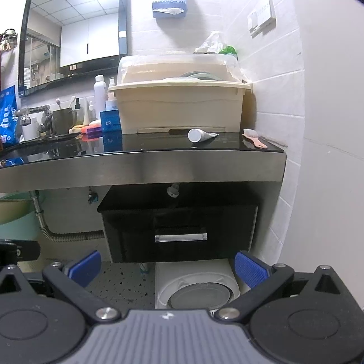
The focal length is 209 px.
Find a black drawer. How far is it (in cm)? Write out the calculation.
Location: (178, 223)
Edges: (103, 224), (255, 220)
Size in pixels = sqrt((255 - 103)^2 + (224 - 220)^2) = 152 px
True size ≈ 45.1 cm
Depth = focal length * true size / size in pixels = 209 * 45.1 / 152 = 62.0 cm
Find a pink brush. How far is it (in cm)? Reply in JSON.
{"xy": [254, 137], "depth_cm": 50.7}
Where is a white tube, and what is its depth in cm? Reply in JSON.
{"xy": [199, 135], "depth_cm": 44.3}
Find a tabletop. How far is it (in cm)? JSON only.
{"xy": [142, 165], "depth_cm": 43.9}
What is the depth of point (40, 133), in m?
0.873
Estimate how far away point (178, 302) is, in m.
0.691
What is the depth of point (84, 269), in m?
0.094
